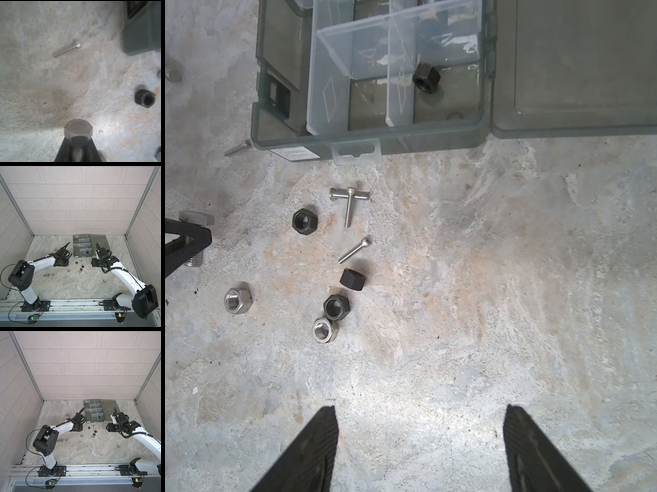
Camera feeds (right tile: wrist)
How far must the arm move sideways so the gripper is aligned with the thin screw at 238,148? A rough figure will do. Left 19 cm
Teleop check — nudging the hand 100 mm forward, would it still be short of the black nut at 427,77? Yes
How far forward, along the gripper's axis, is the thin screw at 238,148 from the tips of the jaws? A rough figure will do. 26 cm
